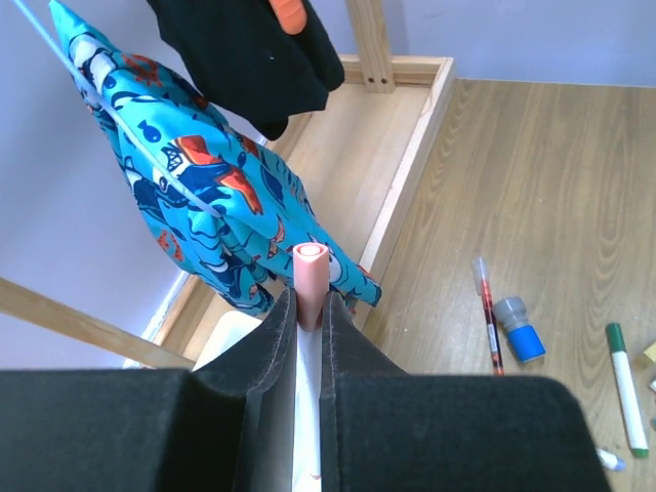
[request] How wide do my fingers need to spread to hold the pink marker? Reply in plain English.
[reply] Just about 0.5 inches.
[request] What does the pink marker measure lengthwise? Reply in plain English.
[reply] Maybe 1.2 inches.
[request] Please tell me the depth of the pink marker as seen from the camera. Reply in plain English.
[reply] About 5.2 inches from the camera.
